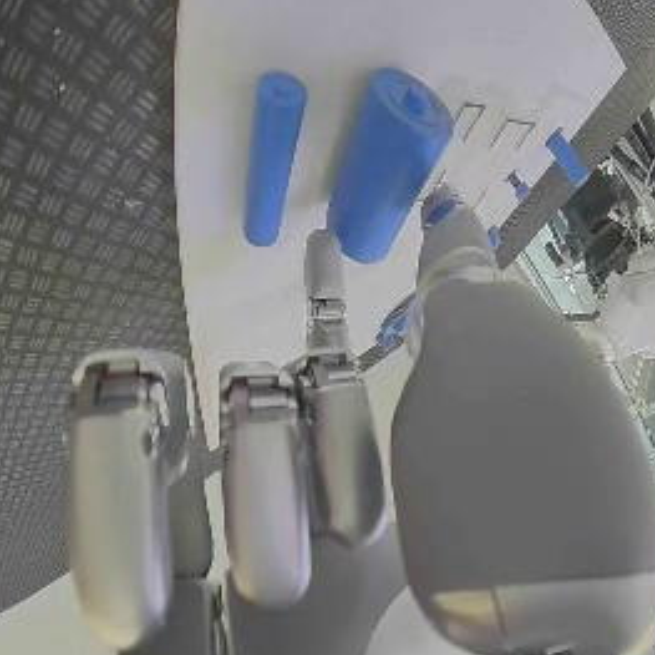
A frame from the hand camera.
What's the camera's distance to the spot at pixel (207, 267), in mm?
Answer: 143 mm
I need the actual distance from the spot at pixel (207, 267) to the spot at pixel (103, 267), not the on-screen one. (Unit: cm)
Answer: 4.5 cm
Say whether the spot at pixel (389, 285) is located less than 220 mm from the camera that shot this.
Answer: no
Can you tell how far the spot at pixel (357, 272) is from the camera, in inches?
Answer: 9.5 in
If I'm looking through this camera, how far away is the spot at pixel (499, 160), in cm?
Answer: 20.9 cm
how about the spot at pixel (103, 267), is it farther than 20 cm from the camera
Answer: no
